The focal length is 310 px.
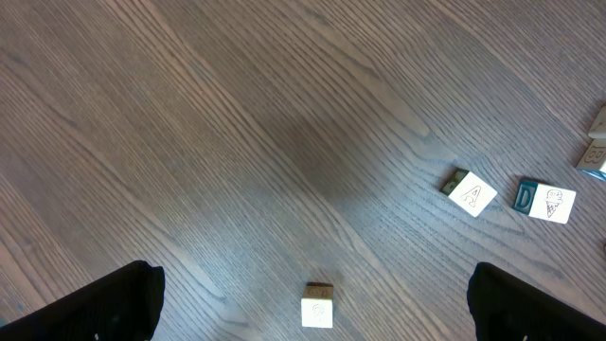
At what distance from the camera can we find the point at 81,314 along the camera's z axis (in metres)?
0.07

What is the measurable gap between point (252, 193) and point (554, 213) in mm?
278

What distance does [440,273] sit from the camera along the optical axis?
308 millimetres

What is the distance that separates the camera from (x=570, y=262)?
289 millimetres

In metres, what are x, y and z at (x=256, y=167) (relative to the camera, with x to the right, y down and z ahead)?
(-0.051, -0.004, 0.327)

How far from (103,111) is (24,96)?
0.353 ft

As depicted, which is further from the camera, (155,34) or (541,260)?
(155,34)

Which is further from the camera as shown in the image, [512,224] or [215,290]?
[215,290]

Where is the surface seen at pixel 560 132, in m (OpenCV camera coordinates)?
(0.235, -0.036, 0.280)

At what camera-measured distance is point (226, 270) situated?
1.128ft

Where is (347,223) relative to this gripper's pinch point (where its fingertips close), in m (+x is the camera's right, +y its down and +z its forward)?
(0.045, 0.020, 0.222)

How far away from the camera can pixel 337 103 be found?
308mm

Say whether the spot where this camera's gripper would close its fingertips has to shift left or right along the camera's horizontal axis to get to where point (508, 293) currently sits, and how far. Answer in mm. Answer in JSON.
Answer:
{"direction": "right", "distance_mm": 51}

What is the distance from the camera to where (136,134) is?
345 millimetres

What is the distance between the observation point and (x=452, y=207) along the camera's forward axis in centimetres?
30.0

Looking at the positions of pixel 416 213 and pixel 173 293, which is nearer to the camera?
pixel 416 213

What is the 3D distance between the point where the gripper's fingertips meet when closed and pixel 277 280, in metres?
0.26

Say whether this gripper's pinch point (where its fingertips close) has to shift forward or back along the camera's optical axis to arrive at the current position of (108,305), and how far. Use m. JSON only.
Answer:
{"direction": "back", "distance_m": 0.023}

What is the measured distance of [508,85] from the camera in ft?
0.93

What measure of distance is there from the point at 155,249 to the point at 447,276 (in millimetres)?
320

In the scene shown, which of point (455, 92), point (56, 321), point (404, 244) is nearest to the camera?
point (56, 321)

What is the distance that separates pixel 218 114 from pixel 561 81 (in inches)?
12.98

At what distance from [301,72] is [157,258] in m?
0.27

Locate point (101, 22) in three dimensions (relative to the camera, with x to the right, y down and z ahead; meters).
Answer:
(-0.226, -0.166, 0.340)

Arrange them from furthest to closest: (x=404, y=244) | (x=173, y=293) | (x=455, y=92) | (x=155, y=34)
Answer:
(x=173, y=293) → (x=155, y=34) → (x=404, y=244) → (x=455, y=92)

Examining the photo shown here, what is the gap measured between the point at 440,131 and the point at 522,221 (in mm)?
116

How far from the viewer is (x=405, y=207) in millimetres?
307
